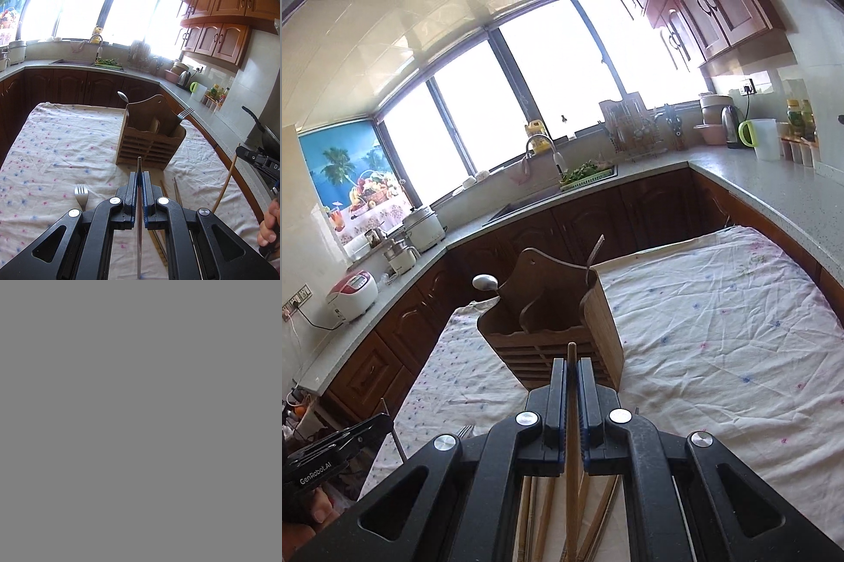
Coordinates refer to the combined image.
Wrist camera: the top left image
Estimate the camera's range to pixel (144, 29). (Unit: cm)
140.2 cm
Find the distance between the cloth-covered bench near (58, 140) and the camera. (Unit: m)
0.335 m
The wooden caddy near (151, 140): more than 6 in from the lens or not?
yes
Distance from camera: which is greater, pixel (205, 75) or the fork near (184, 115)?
pixel (205, 75)
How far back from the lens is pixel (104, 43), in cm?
133.0 cm
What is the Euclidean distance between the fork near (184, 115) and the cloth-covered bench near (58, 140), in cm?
35.7 cm
